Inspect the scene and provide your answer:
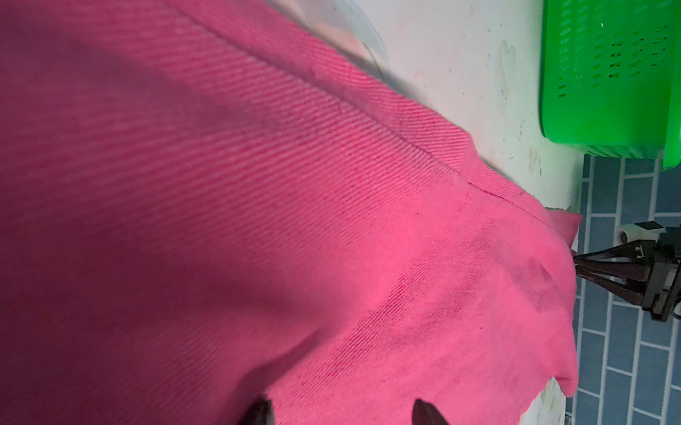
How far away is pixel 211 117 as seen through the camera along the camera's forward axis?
7.2 cm

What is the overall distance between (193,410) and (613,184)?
72.9 cm

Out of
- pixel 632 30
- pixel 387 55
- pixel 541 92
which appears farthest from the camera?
pixel 541 92

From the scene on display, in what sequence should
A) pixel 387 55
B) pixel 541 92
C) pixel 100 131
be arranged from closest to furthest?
pixel 100 131, pixel 387 55, pixel 541 92

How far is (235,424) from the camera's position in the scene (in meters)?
0.08

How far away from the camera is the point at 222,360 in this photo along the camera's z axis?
2.84 inches

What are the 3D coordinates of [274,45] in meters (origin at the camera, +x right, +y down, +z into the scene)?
(-0.019, -0.045, 0.089)

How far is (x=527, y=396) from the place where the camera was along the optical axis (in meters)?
0.30

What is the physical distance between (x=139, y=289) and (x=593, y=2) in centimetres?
38.7

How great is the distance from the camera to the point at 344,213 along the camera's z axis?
0.10 m

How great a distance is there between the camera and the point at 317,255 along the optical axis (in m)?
0.09

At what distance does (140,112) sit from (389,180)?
0.08 metres

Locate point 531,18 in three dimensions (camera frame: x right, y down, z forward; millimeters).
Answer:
(170, -159, 270)

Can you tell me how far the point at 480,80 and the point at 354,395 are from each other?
203mm

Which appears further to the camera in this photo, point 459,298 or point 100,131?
point 459,298

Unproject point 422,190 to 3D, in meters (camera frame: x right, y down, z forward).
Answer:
(0.036, -0.008, 0.125)

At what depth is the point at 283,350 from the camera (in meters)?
0.09

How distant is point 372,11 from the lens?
130 millimetres

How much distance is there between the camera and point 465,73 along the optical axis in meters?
0.19

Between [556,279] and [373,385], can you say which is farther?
[556,279]

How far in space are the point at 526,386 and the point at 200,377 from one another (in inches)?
14.06

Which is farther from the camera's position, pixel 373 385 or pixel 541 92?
pixel 541 92

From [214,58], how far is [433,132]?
0.332ft
